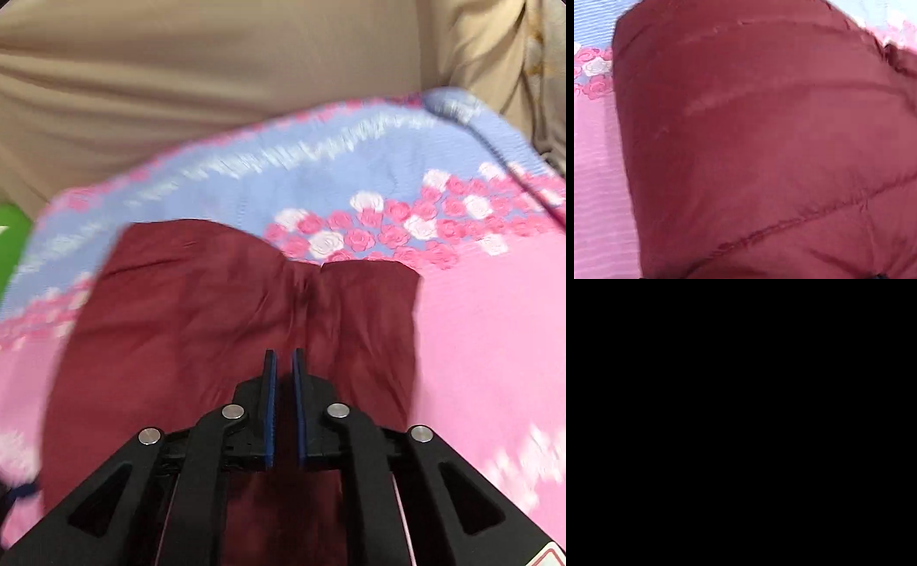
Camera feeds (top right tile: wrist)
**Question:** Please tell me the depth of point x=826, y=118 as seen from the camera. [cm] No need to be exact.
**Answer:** Close to 14 centimetres.

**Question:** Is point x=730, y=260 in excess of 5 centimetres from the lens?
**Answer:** yes

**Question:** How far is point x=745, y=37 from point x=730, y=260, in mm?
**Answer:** Estimated: 120 millimetres.

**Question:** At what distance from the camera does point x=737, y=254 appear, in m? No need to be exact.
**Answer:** Looks like 0.10 metres.

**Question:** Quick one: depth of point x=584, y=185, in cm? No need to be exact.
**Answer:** It's roughly 20 centimetres from the lens.

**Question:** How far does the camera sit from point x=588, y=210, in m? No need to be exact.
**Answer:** Roughly 0.18 metres from the viewpoint.

